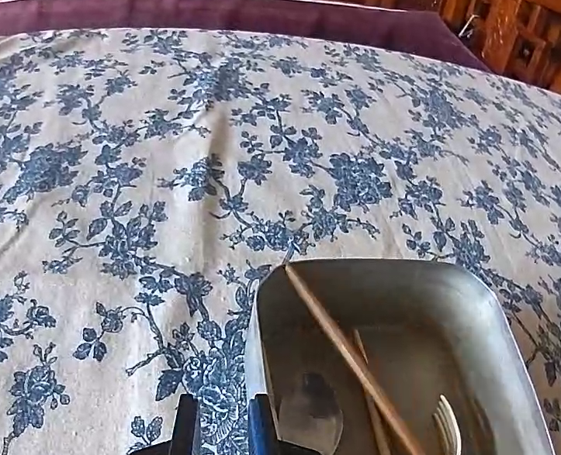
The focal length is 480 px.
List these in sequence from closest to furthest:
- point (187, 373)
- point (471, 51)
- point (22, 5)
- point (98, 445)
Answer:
point (98, 445), point (187, 373), point (22, 5), point (471, 51)

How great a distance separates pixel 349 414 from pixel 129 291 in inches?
5.26

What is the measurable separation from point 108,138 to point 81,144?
2.2cm

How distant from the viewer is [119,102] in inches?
15.50

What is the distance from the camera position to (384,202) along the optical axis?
34.4 cm

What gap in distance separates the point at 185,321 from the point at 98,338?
0.155 feet

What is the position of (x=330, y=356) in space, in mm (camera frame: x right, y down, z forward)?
(26, 66, 239)

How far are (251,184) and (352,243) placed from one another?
8.2 centimetres

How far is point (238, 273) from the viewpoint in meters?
0.27

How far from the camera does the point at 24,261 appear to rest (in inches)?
9.95

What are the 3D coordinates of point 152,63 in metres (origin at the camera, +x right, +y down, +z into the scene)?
(-0.126, -0.172, 0.458)

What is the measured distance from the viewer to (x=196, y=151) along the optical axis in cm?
35.0

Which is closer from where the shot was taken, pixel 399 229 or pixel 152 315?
pixel 152 315

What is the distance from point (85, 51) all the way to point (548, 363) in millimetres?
514

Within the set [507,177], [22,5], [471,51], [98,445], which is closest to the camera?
[98,445]

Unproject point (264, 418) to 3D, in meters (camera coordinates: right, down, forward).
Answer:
(-0.003, 0.045, 0.107)

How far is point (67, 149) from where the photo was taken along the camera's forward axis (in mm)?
334

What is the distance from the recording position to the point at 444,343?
25.3cm

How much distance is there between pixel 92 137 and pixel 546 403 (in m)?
0.37

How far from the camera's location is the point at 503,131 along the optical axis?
48.4 cm

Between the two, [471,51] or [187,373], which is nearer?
[187,373]

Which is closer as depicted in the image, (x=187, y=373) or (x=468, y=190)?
(x=187, y=373)

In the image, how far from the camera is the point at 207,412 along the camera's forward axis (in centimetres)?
20.8
